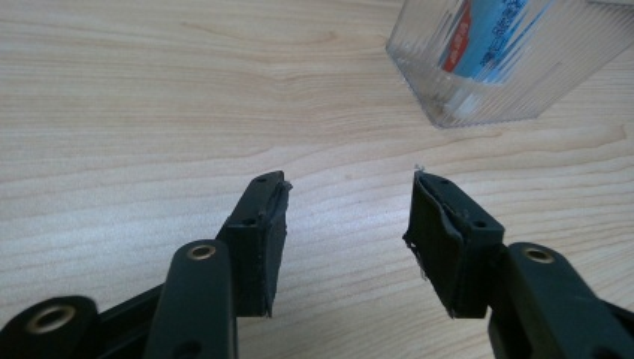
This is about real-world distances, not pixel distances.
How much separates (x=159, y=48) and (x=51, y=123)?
6.7cm

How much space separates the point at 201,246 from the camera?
0.232 feet

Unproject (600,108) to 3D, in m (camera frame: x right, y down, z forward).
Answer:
(0.234, -0.059, 0.266)

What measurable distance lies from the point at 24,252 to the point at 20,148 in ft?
0.15

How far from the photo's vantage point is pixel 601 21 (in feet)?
0.49

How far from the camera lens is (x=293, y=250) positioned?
136mm

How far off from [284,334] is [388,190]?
0.08 m

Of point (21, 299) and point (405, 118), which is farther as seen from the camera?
point (405, 118)

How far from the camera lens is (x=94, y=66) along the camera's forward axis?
0.16 meters

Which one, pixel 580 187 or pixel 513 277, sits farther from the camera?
pixel 580 187

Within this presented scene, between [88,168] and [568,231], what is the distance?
245 mm

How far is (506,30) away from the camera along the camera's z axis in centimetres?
14.7

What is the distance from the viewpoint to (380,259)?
0.14m

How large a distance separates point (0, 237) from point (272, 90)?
13.0 centimetres

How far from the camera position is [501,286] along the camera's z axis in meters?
0.07

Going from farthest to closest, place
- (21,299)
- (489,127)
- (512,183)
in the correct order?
(489,127), (512,183), (21,299)

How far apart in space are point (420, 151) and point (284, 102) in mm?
82

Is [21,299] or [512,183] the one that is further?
[512,183]

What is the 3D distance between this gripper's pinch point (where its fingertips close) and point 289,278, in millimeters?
41

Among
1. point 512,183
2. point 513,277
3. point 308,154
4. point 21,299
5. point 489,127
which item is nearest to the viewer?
point 513,277

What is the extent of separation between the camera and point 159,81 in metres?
0.16

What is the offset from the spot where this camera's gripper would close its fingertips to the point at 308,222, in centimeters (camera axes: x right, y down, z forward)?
(-1.3, 1.1, 3.1)

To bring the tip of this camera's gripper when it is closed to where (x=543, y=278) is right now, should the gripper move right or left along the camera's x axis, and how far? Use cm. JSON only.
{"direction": "right", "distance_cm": 3.2}

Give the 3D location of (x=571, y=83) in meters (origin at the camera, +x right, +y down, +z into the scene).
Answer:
(0.156, -0.059, 0.197)

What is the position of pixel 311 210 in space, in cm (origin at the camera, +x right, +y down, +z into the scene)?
(-0.3, 1.4, 14.8)

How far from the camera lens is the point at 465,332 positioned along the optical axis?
136 millimetres

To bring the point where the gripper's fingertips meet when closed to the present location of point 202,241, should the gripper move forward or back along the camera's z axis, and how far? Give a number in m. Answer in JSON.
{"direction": "back", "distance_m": 0.041}
